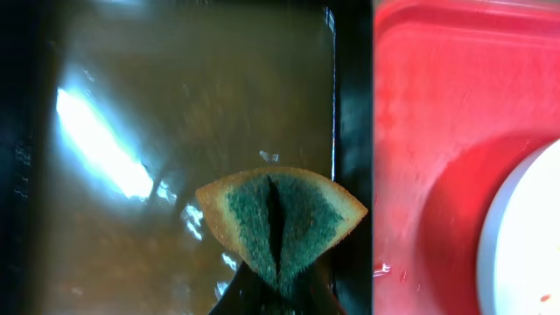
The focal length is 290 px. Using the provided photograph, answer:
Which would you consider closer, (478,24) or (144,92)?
(144,92)

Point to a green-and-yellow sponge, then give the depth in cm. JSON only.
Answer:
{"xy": [280, 219], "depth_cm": 8.0}

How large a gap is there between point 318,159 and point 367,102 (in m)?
0.046

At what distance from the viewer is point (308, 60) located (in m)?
0.178

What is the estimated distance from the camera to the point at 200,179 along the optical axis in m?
0.163

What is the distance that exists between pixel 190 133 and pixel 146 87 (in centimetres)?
3.6

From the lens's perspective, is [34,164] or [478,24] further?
[478,24]

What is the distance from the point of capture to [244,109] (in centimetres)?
17.0

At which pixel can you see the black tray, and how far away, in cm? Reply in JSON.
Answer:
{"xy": [175, 105], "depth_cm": 16.4}

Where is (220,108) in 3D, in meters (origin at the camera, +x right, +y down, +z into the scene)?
(-0.036, -0.030, 0.168)

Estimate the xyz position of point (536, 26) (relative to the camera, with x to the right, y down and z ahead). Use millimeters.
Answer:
(178, -92, 197)

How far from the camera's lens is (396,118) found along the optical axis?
184 millimetres

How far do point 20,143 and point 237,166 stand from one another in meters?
0.114

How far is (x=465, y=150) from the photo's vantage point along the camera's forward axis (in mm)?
190

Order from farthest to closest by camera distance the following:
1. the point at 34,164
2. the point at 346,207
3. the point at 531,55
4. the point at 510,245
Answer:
the point at 531,55, the point at 510,245, the point at 34,164, the point at 346,207

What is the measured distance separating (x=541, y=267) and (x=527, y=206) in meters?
0.041

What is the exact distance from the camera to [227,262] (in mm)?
162

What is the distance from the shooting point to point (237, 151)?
0.167 m

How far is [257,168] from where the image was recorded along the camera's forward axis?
16.8cm
